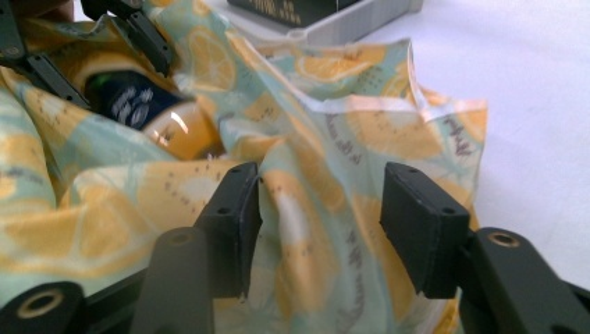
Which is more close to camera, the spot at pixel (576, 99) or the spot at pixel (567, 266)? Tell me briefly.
The spot at pixel (567, 266), I think.

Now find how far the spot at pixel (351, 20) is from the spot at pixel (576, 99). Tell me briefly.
Approximately 18.0 cm.

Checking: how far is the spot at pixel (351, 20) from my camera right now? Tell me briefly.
About 26.9 cm.

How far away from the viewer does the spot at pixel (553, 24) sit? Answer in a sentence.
That's 27.8 cm.

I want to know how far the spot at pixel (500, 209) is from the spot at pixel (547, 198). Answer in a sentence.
It's about 2.8 cm.

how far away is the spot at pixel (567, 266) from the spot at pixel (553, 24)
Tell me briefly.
Estimated: 24.6 cm.

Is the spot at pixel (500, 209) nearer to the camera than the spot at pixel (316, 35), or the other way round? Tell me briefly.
The spot at pixel (500, 209), I think.

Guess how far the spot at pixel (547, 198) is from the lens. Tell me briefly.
17.1 cm, roughly.

